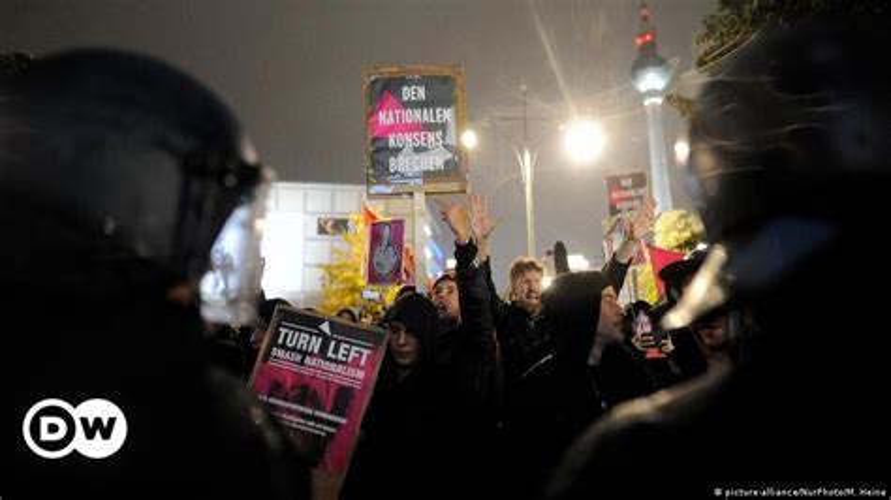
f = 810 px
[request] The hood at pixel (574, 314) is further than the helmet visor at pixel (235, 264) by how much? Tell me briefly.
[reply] 1.18 m more distance.
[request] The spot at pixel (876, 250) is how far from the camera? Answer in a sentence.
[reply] The camera is 1.06 m from the spot at pixel (876, 250).
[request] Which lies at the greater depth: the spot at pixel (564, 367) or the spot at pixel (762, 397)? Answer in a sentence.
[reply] It's the spot at pixel (564, 367).
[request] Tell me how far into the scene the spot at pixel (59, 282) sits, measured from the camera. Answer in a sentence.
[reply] It's about 1.09 m away.
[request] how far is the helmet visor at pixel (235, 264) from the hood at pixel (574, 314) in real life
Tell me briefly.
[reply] About 1.41 m.
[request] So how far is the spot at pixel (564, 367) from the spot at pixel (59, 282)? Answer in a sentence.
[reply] I'd say 1.69 m.
